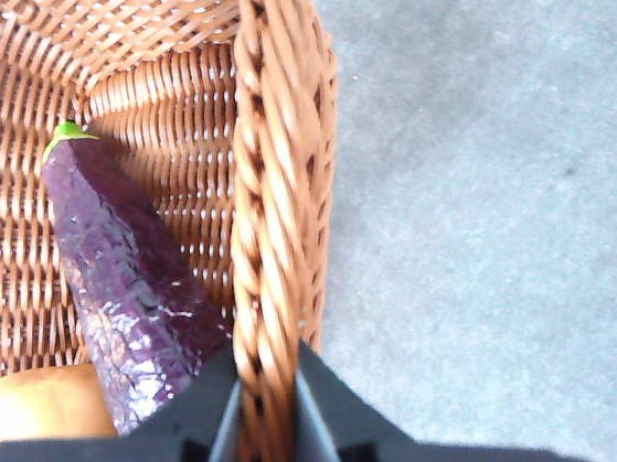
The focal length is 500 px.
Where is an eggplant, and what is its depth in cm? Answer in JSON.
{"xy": [151, 322], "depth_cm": 15.0}
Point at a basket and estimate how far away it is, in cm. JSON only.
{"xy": [205, 84], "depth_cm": 20.3}
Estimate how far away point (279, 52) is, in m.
0.101
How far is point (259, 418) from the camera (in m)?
0.098
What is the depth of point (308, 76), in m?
0.113
